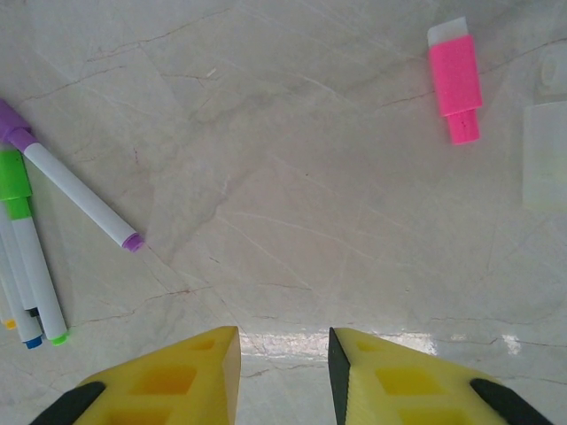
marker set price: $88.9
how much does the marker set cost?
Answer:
$88.9
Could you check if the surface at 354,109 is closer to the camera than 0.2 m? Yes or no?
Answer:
Yes.
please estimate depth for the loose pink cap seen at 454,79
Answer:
Roughly 0.117 m.
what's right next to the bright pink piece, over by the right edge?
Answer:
a clear or whitish plastic-looking object is next to it, partly cut off by the edge.
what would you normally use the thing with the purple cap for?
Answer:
it looks like a marker, so it's for writing or drawing.
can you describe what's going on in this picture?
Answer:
a pale, marble-look surface is seen from above, with a few white-bodied markers grouped on the left and a bright pink piece at the upper right. a clear or whitish object is partly visible at the right edge. two yellow gripper fingers reach in from the bottom.
